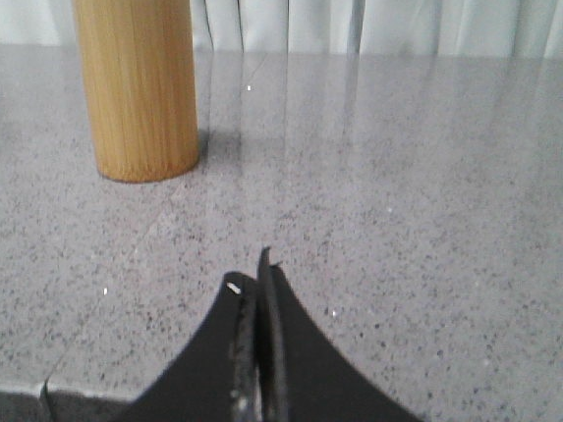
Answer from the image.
Prompt: How much more must the gripper move forward for its fingers to be level with the cup near (134, 34) in mm? No need to be exact.
Response: 224 mm

Prompt: Determine the left-right offset of the cup near (134, 34) from the fingertips. [mm] No need to be exact.
Response: 76 mm to the left

Prompt: Is it an upward or downward move in the gripper's image to point at the cup near (134, 34)?
Response: up

